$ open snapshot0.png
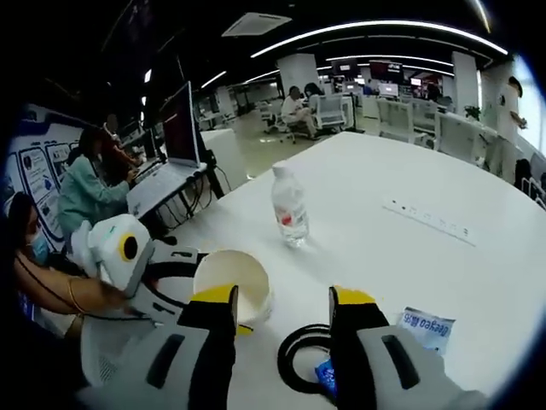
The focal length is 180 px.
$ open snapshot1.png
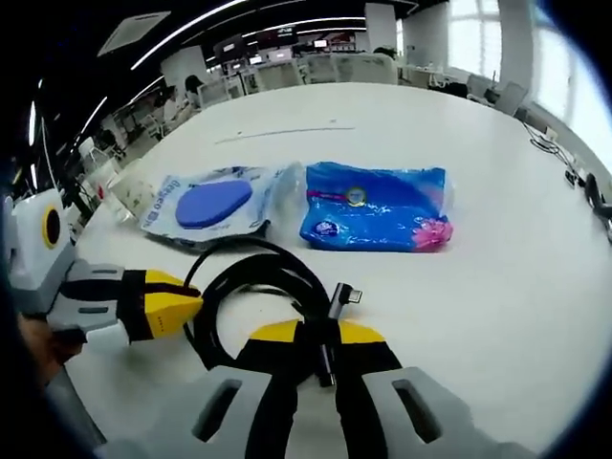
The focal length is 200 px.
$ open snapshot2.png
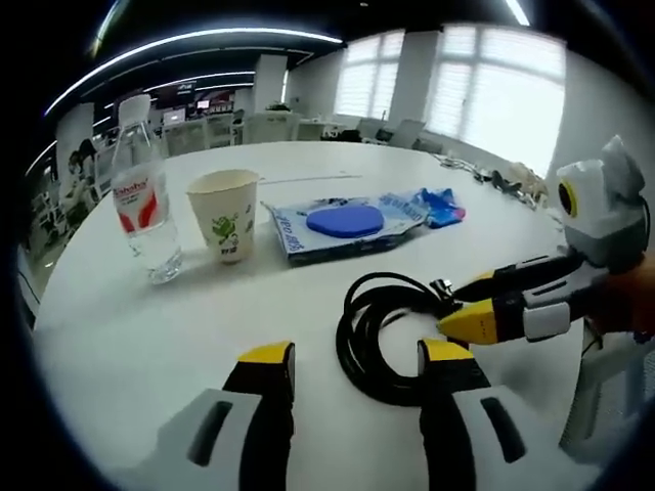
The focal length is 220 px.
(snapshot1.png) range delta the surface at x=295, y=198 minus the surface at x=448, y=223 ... 0.06 meters
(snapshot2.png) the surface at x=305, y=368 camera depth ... 0.13 meters
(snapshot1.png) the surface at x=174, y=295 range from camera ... 0.11 meters
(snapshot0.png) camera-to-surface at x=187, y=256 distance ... 0.18 meters
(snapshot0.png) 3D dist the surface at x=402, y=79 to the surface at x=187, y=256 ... 3.56 meters
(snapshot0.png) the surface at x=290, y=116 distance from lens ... 3.02 meters
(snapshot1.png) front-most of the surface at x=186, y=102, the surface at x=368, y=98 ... the surface at x=368, y=98
